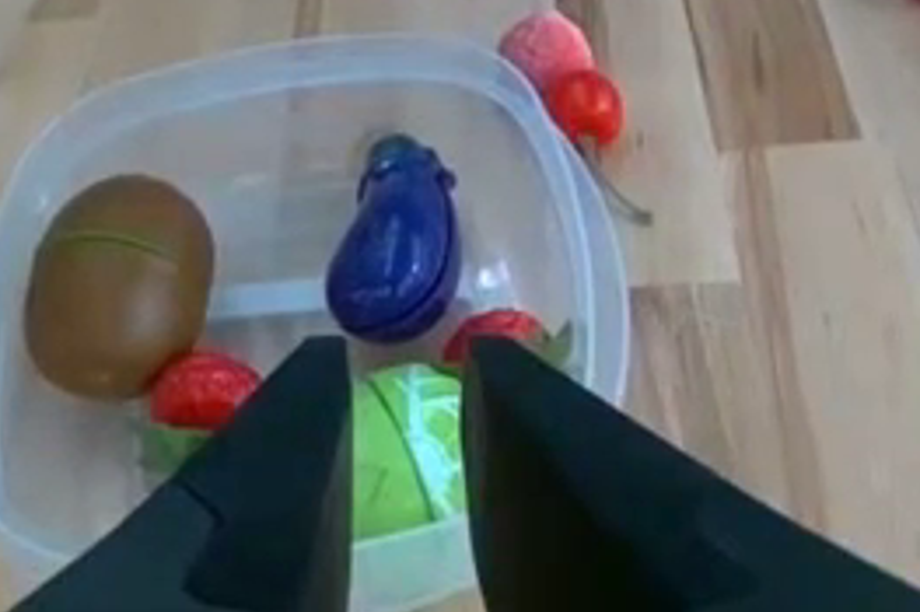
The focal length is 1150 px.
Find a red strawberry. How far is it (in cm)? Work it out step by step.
Pixel: (201, 389)
Endpoints: (165, 425), (231, 359)
Span in pixels = √((231 - 165)² + (425 - 359)²) = 93 px
Physical span ≈ 2.5 cm
Distance = focal length × physical span / span in pixels = 1150 × 2.5 / 93 = 30.9 cm
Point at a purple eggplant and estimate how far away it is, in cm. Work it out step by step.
Pixel: (397, 267)
Endpoints: (351, 226), (460, 265)
Span in pixels = √((460 - 351)² + (265 - 226)²) = 116 px
Physical span ≈ 3.1 cm
Distance = focal length × physical span / span in pixels = 1150 × 3.1 / 116 = 30.7 cm
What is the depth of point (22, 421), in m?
0.34
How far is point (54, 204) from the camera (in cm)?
36.2
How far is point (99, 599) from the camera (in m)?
0.06
